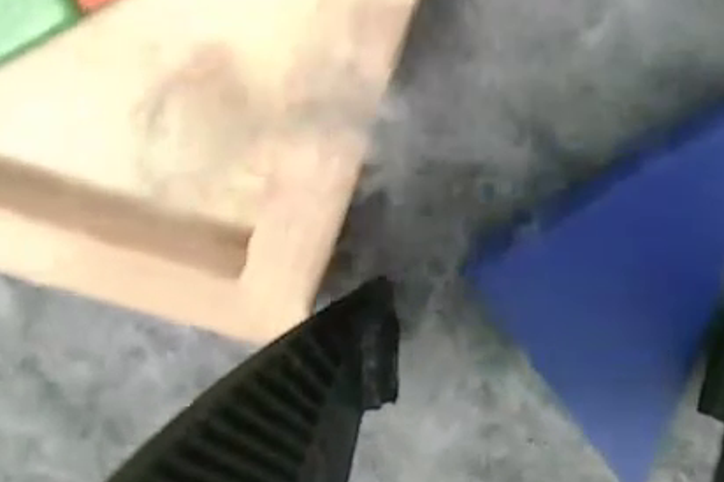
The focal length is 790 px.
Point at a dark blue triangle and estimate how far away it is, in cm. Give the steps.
Pixel: (637, 270)
Edges: (538, 211), (721, 286)
Apparent size = sqrt((721 - 538)^2 + (286 - 211)^2) = 198 px
Actual size: about 2.8 cm
Depth = focal length * actual size / apparent size = 790 * 2.8 / 198 = 11.2 cm
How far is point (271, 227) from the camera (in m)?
0.104
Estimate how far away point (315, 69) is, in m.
0.095
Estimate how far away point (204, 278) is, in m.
0.106
